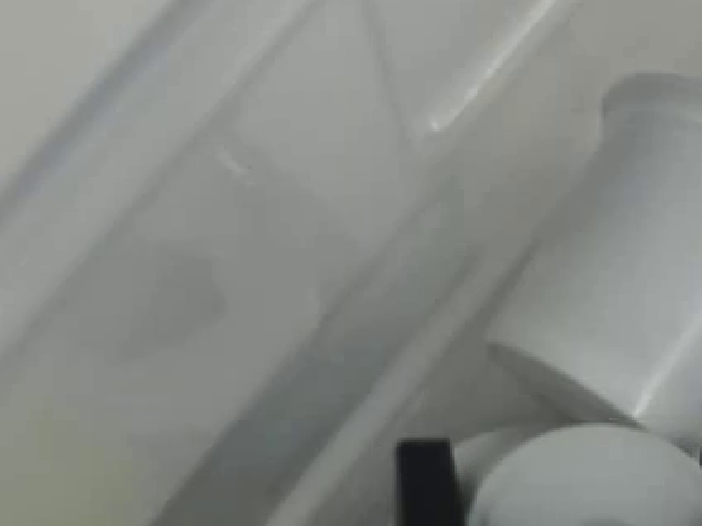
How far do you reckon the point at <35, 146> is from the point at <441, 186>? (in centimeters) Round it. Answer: 8 cm
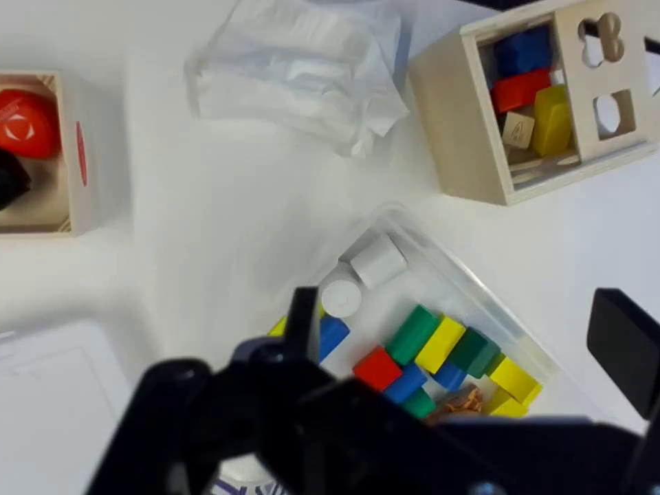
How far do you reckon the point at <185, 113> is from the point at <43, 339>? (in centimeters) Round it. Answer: 23 cm
